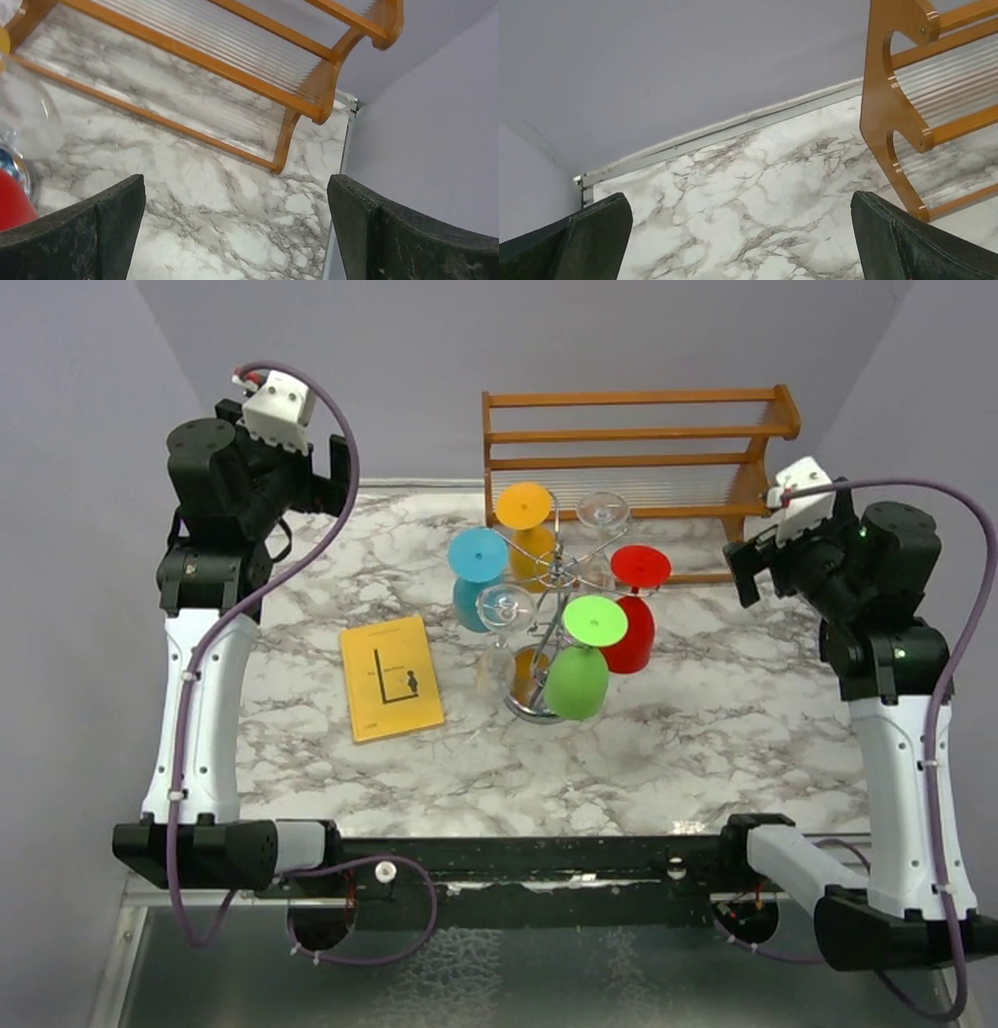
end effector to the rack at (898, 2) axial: 27.2 cm
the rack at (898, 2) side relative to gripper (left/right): right
